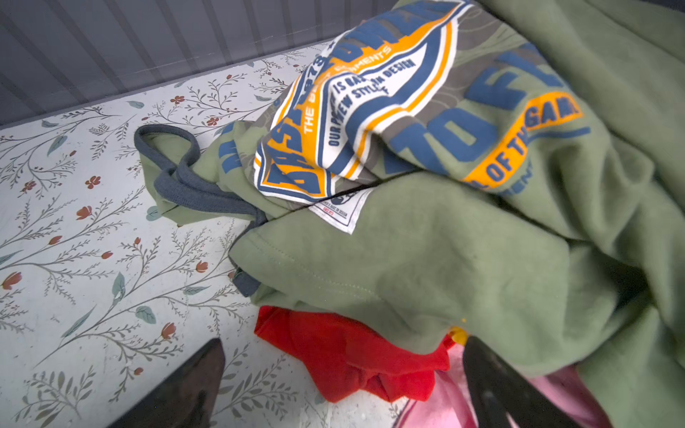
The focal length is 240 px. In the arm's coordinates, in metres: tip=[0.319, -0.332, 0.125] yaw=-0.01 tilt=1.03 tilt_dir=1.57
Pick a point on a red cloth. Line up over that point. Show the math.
Red cloth: at (350, 360)
Where the gripper would land: (342, 364)
Error right in the picture ≈ 0.005 m
Error up in the picture ≈ 0.001 m
Picture right, in the arm's axes = (cos(yaw), sin(yaw)) = (cos(-0.01), sin(-0.01)) = (1.000, -0.010)
Picture up, in the arm's axes = (-sin(yaw), cos(yaw)) = (0.010, 1.000)
Move = error right · picture right + error up · picture up = 0.005 · (1.000, -0.010) + 0.001 · (0.010, 1.000) = (0.005, 0.001) m
Target = tip + move = (0.319, -0.332) + (0.005, 0.001) = (0.324, -0.331) m
Length of the move = √(0.005² + 0.001²) = 0.005 m
Lined up to begin with (within 0.02 m)? 0.005 < 0.02, so yes
